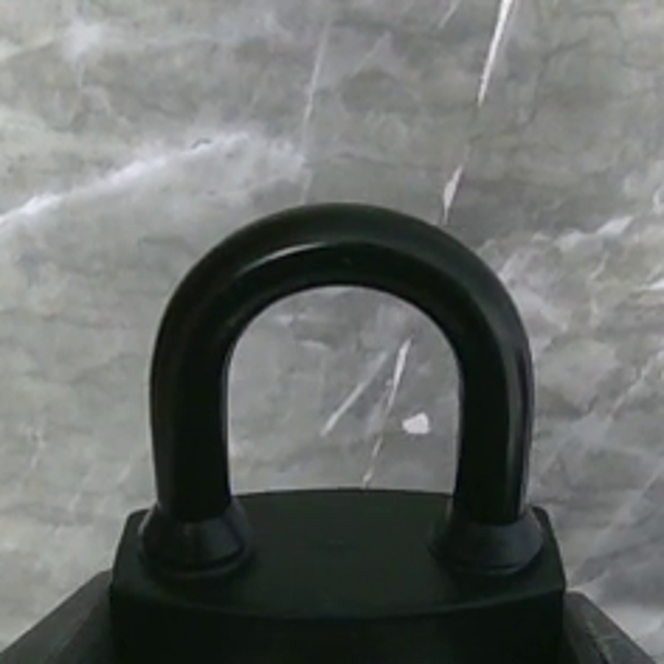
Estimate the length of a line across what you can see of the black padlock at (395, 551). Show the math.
Actual size ≈ 5.3 cm
Opposite edges: (119, 551), (558, 551)
Size in the image = 558 − 119 = 439 px
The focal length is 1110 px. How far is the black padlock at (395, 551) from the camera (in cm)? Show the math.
Distance = focal length × actual size ÷ size in the image = 1110 × 5.3 ÷ 439 = 13.4 cm
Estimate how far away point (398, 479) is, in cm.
27.3
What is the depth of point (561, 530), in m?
0.293
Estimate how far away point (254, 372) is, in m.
0.252
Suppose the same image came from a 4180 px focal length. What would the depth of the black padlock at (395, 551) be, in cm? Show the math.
Distance = focal length × actual size ÷ size in the image = 4180 × 5.3 ÷ 439 = 50.5 cm
